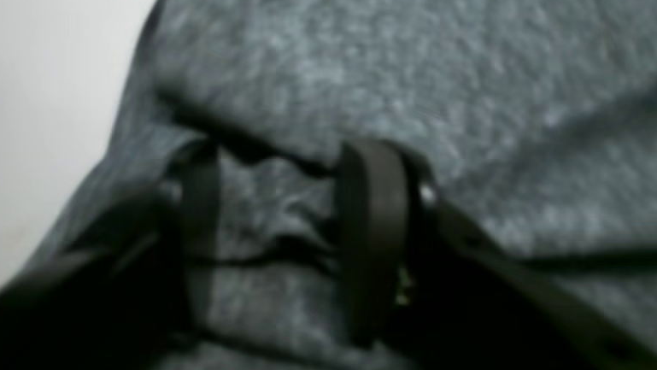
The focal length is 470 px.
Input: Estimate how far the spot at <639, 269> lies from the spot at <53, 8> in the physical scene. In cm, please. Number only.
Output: 18.1
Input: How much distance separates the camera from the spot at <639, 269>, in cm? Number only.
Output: 11.6
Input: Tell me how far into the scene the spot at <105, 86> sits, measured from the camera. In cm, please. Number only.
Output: 13.4
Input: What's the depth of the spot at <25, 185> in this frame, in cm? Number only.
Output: 12.6
